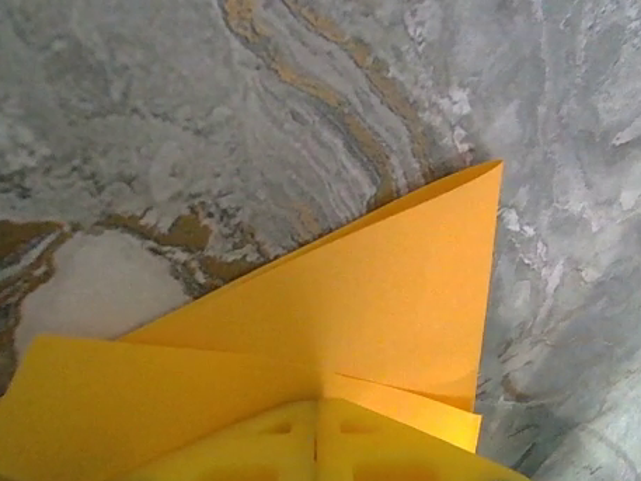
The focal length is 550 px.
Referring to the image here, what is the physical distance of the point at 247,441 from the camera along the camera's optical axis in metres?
0.075

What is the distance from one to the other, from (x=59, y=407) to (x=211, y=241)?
0.082 ft

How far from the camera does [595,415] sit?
0.660ft

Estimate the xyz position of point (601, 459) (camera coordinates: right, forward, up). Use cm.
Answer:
(11.7, 23.5, -9.1)

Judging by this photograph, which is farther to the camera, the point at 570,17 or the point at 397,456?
the point at 570,17

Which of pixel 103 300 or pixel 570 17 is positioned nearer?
pixel 103 300

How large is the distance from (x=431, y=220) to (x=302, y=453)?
0.133ft

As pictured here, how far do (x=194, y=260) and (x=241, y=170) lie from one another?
12 mm

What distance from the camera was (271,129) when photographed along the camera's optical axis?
65mm

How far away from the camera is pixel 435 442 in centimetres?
7.4

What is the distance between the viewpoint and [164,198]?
0.060 metres

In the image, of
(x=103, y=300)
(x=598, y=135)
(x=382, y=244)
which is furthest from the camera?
(x=598, y=135)

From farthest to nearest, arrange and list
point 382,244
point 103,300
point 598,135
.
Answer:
1. point 598,135
2. point 382,244
3. point 103,300

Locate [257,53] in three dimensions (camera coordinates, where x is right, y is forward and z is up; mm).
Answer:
(-7, 60, 21)

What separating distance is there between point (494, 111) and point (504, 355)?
66 mm

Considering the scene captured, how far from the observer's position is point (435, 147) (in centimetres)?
8.5

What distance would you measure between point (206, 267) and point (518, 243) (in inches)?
2.79

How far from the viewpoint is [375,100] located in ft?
0.240

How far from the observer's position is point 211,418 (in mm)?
76

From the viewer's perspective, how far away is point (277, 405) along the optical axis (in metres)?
0.086

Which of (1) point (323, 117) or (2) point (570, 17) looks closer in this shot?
(1) point (323, 117)

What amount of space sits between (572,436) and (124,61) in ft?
0.650

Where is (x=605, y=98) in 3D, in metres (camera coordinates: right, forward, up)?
(0.057, 0.110, 0.028)
